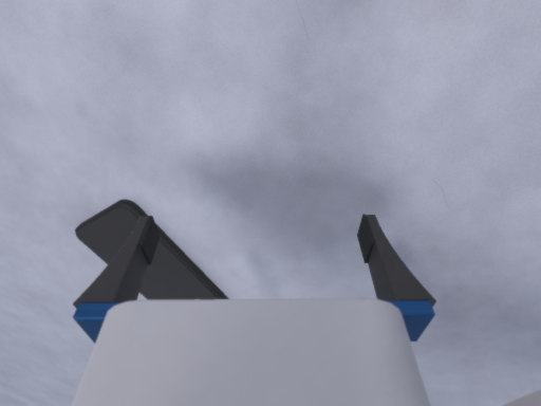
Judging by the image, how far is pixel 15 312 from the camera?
38.6cm

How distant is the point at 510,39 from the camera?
0.13 metres

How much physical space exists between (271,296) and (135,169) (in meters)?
0.14

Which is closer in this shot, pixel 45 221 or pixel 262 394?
pixel 262 394

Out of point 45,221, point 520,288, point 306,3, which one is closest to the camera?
point 306,3

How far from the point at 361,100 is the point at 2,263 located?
36.9cm

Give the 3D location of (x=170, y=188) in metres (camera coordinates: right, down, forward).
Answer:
(-0.066, -0.009, 0.216)

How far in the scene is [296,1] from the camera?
0.451 ft

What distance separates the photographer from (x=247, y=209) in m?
0.21

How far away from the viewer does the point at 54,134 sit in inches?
8.26

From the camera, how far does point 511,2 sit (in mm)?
123

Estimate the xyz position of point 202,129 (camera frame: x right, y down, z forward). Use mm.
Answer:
(-39, -42, 184)

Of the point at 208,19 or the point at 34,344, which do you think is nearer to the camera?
the point at 208,19

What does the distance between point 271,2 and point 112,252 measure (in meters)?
0.21

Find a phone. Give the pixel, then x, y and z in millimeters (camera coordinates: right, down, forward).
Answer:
(167,262), at (-79, 46, 250)

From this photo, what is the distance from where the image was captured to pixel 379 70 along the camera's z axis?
0.479 ft

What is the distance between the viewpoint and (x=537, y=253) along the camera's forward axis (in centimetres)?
18.4

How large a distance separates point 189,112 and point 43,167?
12.9 cm
